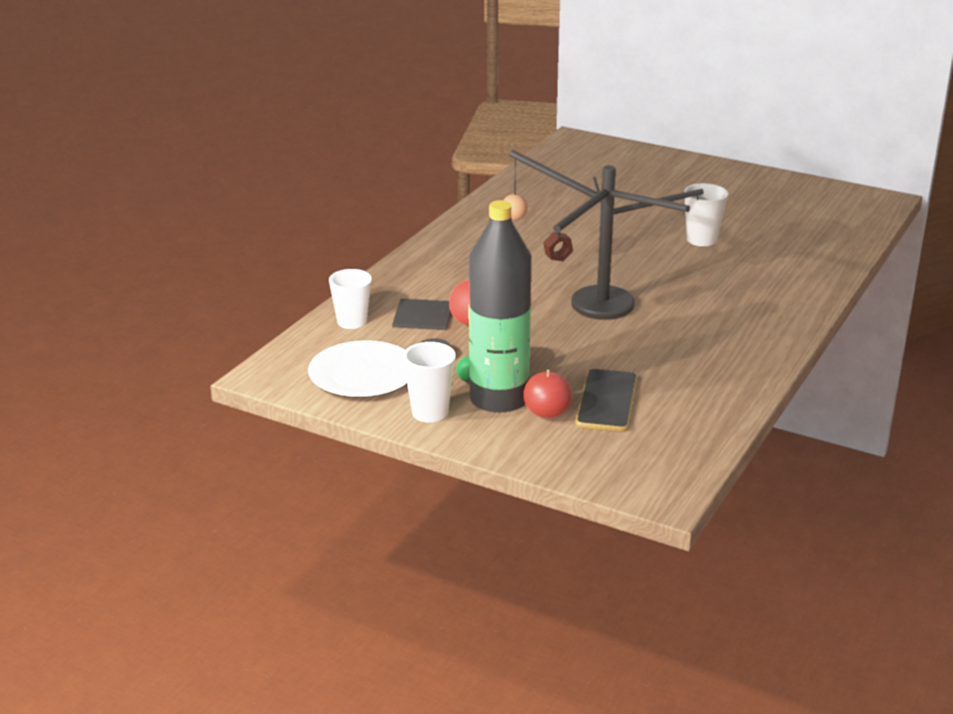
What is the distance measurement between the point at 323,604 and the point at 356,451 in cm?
50.2

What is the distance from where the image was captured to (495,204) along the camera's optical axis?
200.0cm

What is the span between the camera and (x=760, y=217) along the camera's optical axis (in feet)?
8.86

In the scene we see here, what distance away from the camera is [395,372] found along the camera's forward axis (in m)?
2.21

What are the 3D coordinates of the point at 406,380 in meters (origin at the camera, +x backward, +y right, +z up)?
(-2.169, -0.104, -0.035)

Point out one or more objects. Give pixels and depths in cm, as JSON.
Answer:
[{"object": "cup", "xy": [429, 380], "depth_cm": 205.1}]

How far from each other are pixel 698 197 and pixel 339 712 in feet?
3.45

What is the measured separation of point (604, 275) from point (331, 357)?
1.539ft

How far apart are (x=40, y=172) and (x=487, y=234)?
278.3 cm

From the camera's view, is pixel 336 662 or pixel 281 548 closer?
pixel 336 662

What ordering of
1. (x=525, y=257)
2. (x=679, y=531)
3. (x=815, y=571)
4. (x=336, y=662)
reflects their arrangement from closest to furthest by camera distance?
1. (x=679, y=531)
2. (x=525, y=257)
3. (x=336, y=662)
4. (x=815, y=571)

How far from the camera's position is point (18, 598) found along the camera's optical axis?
2.69 metres

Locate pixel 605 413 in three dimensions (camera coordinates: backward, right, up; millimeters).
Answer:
(-2102, 186, -81)

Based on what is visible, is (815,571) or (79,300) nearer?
(815,571)

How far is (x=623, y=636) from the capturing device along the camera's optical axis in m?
2.60

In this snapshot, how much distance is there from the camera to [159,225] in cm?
408.3

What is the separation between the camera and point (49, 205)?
165.34 inches

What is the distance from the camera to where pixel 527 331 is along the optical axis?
6.816ft
